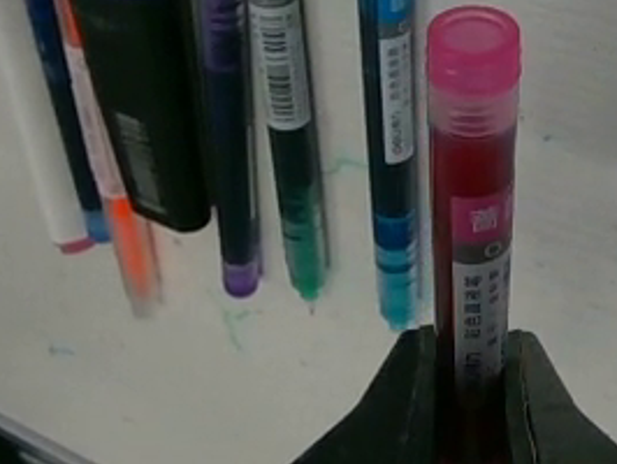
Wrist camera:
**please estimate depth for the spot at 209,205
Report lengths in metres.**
Approx. 0.241 m

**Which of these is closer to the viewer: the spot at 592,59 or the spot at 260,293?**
The spot at 592,59

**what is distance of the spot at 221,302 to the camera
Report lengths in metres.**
Approx. 0.281 m

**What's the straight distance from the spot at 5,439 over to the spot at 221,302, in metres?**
Approx. 0.231 m

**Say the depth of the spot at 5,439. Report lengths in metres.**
Approx. 0.468 m

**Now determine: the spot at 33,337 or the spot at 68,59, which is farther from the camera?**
The spot at 33,337

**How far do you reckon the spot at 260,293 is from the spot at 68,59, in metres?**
Approx. 0.082 m

